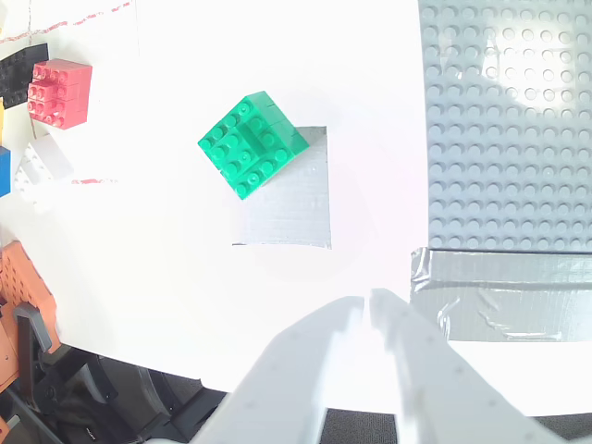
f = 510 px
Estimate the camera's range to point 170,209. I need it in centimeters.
25.3 cm
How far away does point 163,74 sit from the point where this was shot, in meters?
0.229 m
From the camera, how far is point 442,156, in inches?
8.1 in
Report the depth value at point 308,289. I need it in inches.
9.7 in
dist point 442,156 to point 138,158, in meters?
0.152 m
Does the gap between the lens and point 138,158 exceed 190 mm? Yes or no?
Yes
